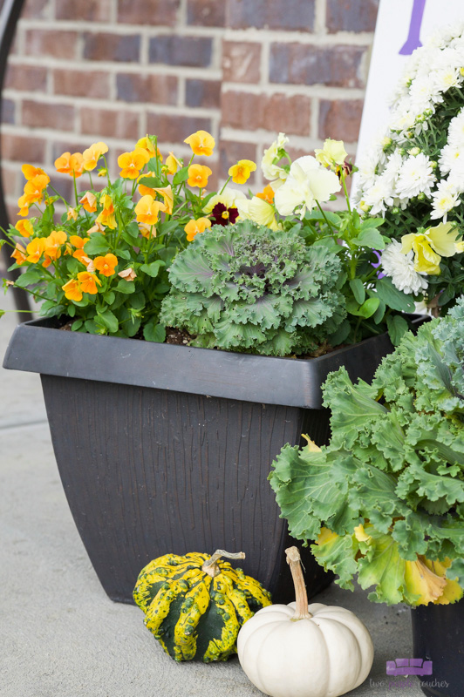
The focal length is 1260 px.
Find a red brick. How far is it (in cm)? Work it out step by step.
Position in the image: (317, 64)
Edge pixels: (269, 62), (360, 67)
Size in the image = sqrt((360 - 269)^2 + (67 - 62)^2) = 91 px
Physical size: about 16.0 cm
Depth = focal length * physical size / size in the image = 1260 * 16.0 / 91 = 221.5 cm
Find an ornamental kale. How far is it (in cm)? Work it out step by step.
Position in the image: (255, 290)
Edge pixels: (172, 285), (343, 297)
Size in the image = sqrt((343 - 172)^2 + (297 - 285)^2) = 171 px
Physical size: about 20.0 cm
Depth = focal length * physical size / size in the image = 1260 * 20.0 / 171 = 147.4 cm
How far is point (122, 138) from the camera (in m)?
2.846
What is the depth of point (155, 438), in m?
1.514
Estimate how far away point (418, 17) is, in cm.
196.2
